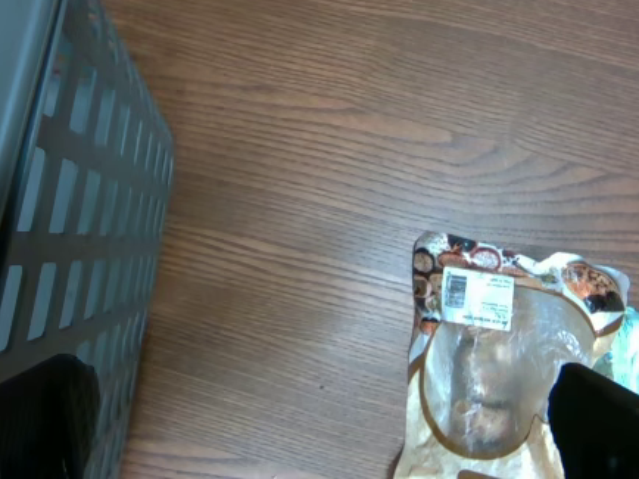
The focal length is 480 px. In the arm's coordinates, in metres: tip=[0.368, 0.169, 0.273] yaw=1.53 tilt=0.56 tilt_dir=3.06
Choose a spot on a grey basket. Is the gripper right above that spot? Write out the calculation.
Grey basket: pixel (12, 156)
Where the gripper would land: (307, 295)
Error right in the image ~ -0.065 m
Error up in the image ~ 0.045 m
Image right, in the arm's axes = (cos(yaw), sin(yaw)) = (cos(1.53), sin(1.53)) = (0.041, 0.999)
Image up, in the arm's axes = (-sin(yaw), cos(yaw)) = (-0.999, 0.041)
Move = error right * image right + error up * image up = -0.065 * (0.041, 0.999) + 0.045 * (-0.999, 0.041) = (-0.048, -0.063) m
Goal = tip + move = (0.368, 0.169) + (-0.048, -0.063) = (0.320, 0.106) m
Length of the move = sqrt((-0.048)**2 + (-0.063)**2) = 0.079 m
Lined up (within 0.02 m)? 0.079 >= 0.02, so no
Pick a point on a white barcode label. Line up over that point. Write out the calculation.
White barcode label: pixel (476, 292)
Where the gripper would land: (307, 295)
Error right in the image ~ 0.120 m
Error up in the image ~ 0.006 m
Image right, in the arm's axes = (cos(yaw), sin(yaw)) = (cos(1.53), sin(1.53)) = (0.041, 0.999)
Image up, in the arm's axes = (-sin(yaw), cos(yaw)) = (-0.999, 0.041)
Move = error right * image right + error up * image up = 0.120 * (0.041, 0.999) + 0.006 * (-0.999, 0.041) = (-0.001, 0.120) m
Goal = tip + move = (0.368, 0.169) + (-0.001, 0.120) = (0.367, 0.289) m
Length of the move = sqrt((-0.001)**2 + 0.120**2) = 0.120 m
Lined up before moving (within 0.02 m)? 0.120 >= 0.02, so no
